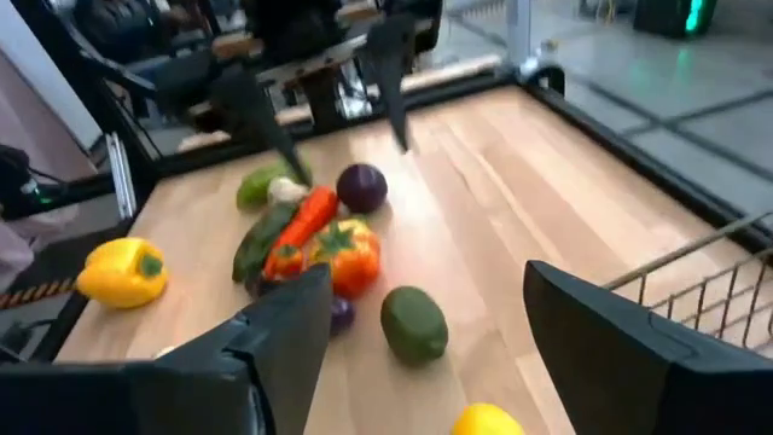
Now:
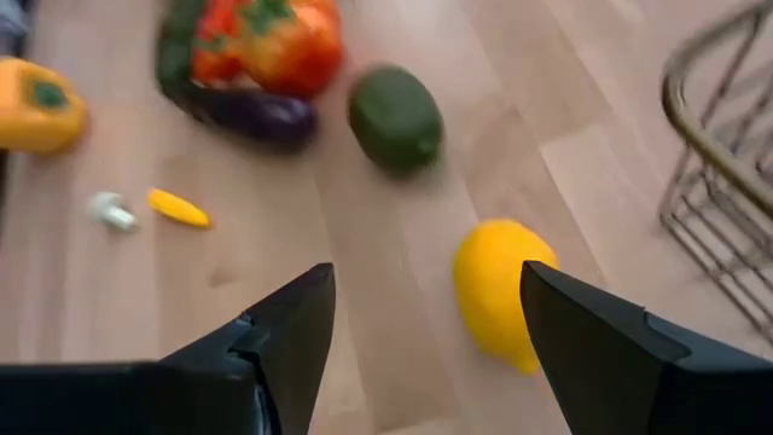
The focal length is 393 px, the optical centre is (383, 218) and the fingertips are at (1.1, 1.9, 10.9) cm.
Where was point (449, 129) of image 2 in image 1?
[450, 337]
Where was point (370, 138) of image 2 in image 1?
[395, 333]
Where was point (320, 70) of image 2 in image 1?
[362, 282]
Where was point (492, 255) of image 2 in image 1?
[480, 428]
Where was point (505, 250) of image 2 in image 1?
[490, 425]
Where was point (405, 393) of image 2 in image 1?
out of view
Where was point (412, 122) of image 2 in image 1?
[428, 327]
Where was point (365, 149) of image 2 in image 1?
[389, 340]
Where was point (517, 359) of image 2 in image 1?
out of view
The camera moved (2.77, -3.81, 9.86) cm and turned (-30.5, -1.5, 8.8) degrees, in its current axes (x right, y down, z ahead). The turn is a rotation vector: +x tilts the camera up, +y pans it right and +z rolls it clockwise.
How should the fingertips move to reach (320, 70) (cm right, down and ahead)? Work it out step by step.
In image 1: (362, 282)
Lens distortion: small
Without the rotation = (362, 282) rotated by (30.5, 1.5, -8.8) degrees = (365, 68)
Disparity in x = 365 - 320 = 45 px
Pixels from centre = 365 - 383 = -18 px
Depth = (focal length * move right - pixels from centre * move ahead) / disparity = (393 * 2.77 - (-18) * 9.86) / 45 = (1088.61 - (-177.48)) / 45 = 1266.09 / 45 = 28.1 cm
Right of the camera = (x - centre x) * depth / focal length = (320 - 383) * 28.1 / 393 = -4.5 cm
Down from the camera = (y - centre y) * depth / focal length = (70 - 218) * 28.1 / 393 = -10.6 cm
From the fingertips = (right, down, depth) - fingertips = (-4.5, -10.6, 28.1) - (1.1, 1.9, 10.9) = (-5.6, -12.5, 17.2) cm
Is that point where the fingertips would close? no
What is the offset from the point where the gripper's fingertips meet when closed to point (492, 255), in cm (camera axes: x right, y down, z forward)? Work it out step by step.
In image 1: (480, 428)
Lens distortion: small
Without the rotation = (480, 428) rotated by (30.5, 1.5, -8.8) degrees = (492, 187)
Disparity in y = 187 - 255 = -68 px
Pixels from centre = 187 - 218 = -31 px
Depth = (focal length * move down - pixels from centre * move ahead) / disparity = (393 * (-3.81) - (-31) * 9.86) / (-68) = (-1497.33 - (-305.66)) / (-68) = -1191.67 / (-68) = 17.5 cm
Right of the camera = (x - centre x) * depth / focal length = (492 - 383) * 17.5 / 393 = 4.9 cm
Down from the camera = (y - centre y) * depth / focal length = (255 - 218) * 17.5 / 393 = 1.6 cm
From the fingertips = (right, down, depth) - fingertips = (4.9, 1.6, 17.5) - (1.1, 1.9, 10.9) = (3.8, -0.3, 6.6) cm
Is that point where the fingertips would close? no
